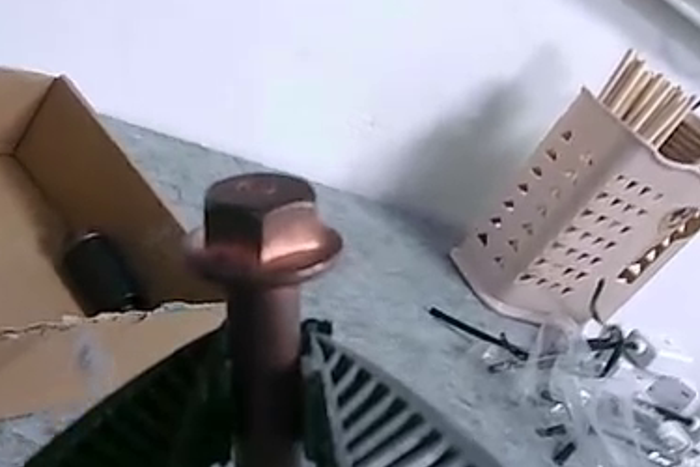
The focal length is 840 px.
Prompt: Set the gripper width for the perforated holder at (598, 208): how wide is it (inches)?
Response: 6.1 inches

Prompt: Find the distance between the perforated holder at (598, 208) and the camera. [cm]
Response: 57.1 centimetres

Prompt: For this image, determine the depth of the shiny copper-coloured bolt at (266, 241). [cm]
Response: 11.9 centimetres

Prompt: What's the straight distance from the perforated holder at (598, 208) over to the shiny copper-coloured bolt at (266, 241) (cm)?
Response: 49.9 centimetres

